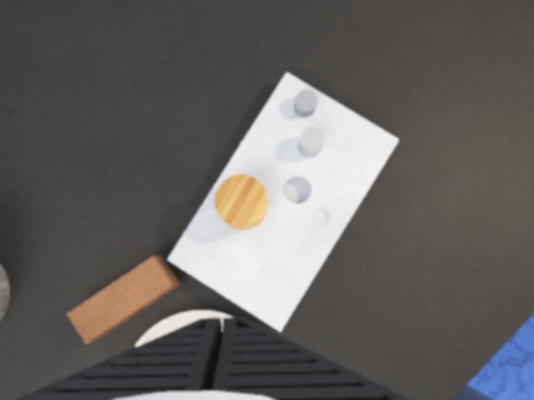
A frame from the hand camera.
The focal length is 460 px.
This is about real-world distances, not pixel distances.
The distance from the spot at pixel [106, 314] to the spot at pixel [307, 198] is 7.3 inches.
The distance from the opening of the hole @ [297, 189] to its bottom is 0.5 inches.
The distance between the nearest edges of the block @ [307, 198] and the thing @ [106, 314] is 0.2 inches.
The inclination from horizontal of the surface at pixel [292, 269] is 0 degrees.
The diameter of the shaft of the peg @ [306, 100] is 0.7 inches.
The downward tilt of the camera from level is 81 degrees.
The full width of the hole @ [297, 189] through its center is 0.9 inches.
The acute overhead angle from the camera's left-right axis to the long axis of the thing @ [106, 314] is 34 degrees.
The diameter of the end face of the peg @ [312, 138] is 0.8 inches.
